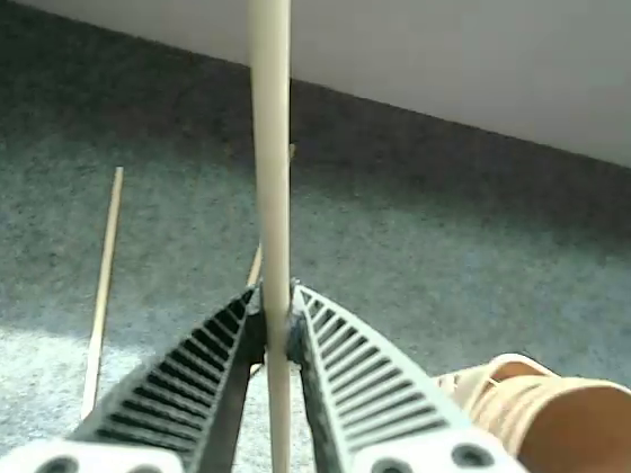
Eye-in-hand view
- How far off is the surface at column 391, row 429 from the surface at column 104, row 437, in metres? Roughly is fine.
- roughly 0.05 m
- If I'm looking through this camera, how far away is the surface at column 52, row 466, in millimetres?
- roughly 72 mm
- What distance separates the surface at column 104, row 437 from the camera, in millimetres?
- roughly 81 mm
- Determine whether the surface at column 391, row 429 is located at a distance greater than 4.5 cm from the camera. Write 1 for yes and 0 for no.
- 1
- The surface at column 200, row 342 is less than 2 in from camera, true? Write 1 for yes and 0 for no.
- 0
